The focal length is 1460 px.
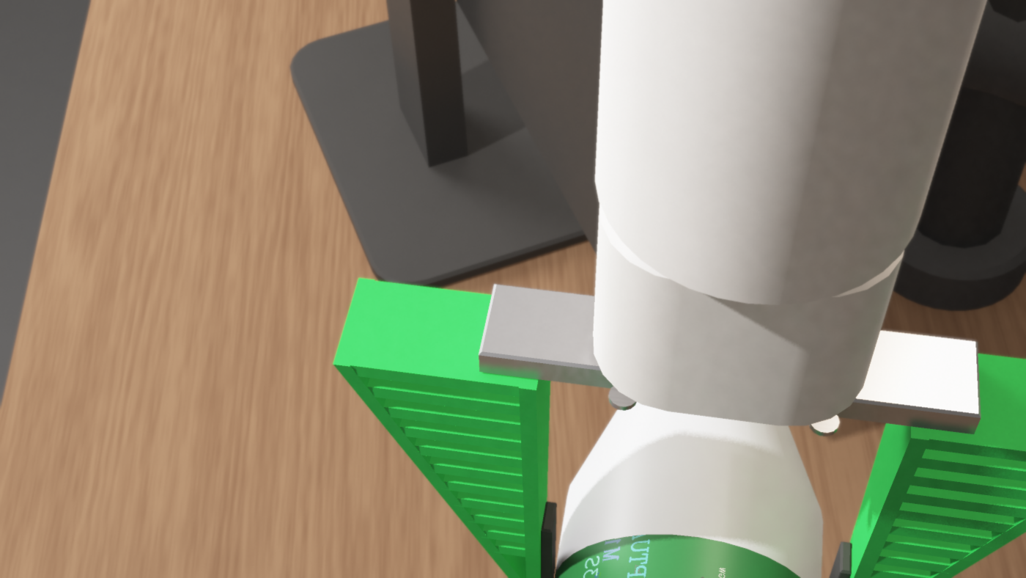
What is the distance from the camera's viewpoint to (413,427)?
0.28 meters

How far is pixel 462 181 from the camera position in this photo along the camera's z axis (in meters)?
0.86

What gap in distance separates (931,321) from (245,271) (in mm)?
387

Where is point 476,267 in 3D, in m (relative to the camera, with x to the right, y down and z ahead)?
(-0.021, -0.012, 0.824)

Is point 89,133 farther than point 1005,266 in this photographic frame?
Yes

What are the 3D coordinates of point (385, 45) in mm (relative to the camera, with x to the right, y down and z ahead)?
(-82, -157, 939)

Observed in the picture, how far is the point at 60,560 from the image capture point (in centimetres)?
72.7

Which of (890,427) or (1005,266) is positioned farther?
(1005,266)

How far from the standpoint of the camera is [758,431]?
33.0 cm

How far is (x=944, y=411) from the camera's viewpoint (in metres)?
0.25

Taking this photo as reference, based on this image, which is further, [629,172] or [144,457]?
[144,457]

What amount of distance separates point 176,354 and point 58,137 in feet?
3.43

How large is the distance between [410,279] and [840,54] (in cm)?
65.6

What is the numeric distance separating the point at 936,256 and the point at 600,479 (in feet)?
1.66

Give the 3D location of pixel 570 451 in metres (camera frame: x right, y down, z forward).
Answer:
(0.030, 0.084, 0.756)

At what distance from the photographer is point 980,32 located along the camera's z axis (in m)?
0.67

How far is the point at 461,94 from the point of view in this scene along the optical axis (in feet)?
2.74

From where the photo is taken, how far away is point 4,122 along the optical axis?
1.78 meters

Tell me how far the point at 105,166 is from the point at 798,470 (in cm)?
65.7

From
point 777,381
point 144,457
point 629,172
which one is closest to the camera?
point 629,172

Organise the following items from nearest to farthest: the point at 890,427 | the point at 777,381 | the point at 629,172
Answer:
the point at 629,172, the point at 777,381, the point at 890,427

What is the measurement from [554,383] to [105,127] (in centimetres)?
34.4

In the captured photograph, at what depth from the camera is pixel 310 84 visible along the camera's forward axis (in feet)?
3.01
